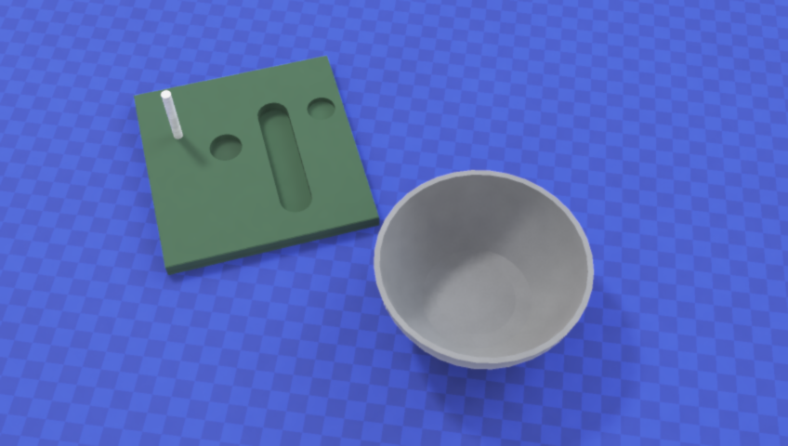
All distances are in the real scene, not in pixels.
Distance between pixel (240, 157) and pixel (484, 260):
16 cm
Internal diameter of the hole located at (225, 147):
2 cm
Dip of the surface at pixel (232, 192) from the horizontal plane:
0°
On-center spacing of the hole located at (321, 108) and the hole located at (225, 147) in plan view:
6 cm
